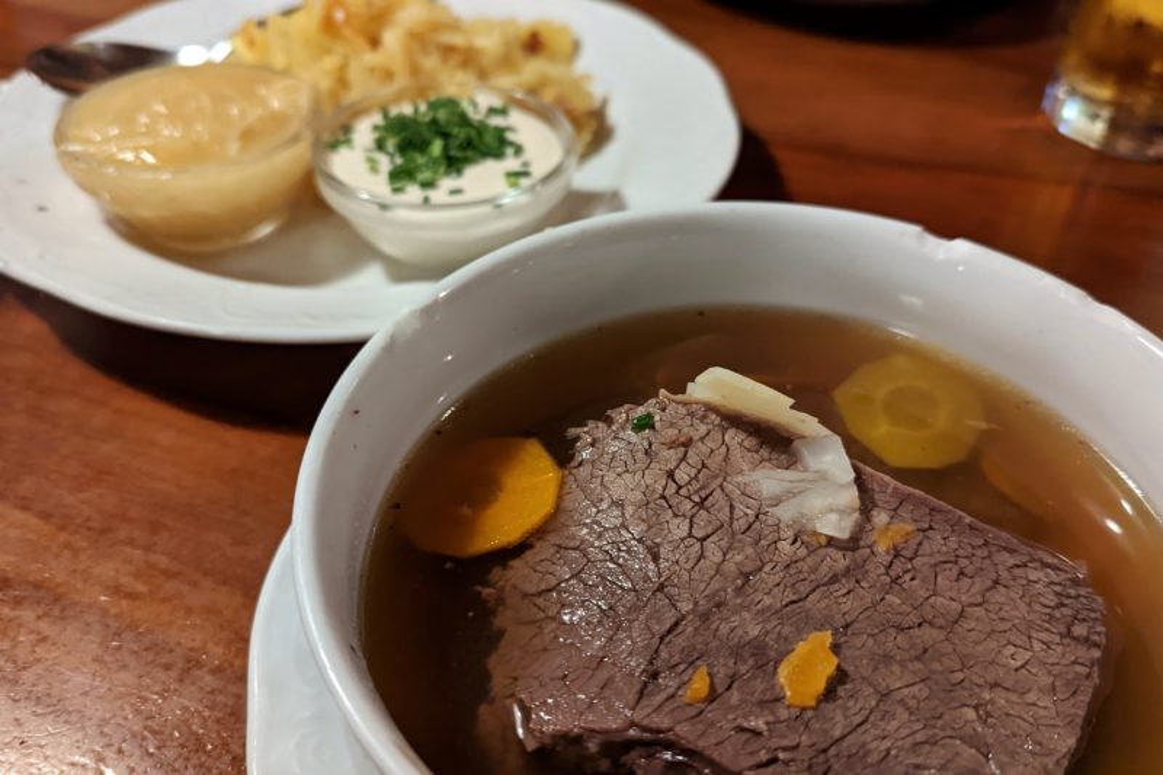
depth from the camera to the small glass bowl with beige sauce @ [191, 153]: 39.8 centimeters
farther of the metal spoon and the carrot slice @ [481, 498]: the metal spoon
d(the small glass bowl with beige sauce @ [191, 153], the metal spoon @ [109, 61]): 6.9 centimeters
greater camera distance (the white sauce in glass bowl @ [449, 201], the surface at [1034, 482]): the white sauce in glass bowl @ [449, 201]
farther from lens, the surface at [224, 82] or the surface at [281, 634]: the surface at [224, 82]
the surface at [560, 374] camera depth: 30.5 centimeters
